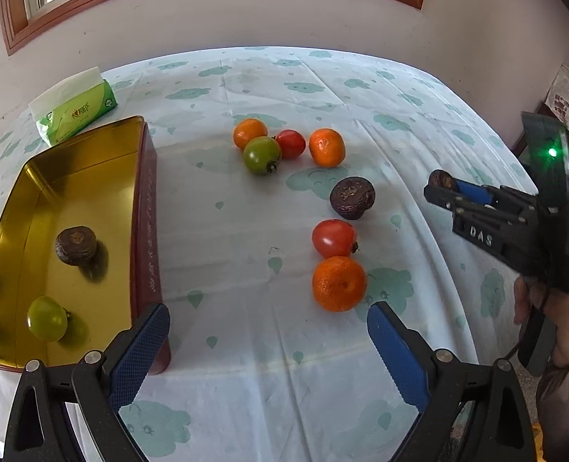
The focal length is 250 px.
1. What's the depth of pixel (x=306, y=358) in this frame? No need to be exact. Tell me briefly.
About 6 in from the camera.
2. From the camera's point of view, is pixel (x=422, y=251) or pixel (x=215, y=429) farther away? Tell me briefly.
Looks like pixel (x=422, y=251).
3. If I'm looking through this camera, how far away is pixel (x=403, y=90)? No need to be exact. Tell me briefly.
About 17 in from the camera.
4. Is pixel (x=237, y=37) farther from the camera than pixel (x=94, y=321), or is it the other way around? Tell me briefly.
The farther one is pixel (x=237, y=37).
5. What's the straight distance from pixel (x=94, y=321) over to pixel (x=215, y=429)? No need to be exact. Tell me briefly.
5 in
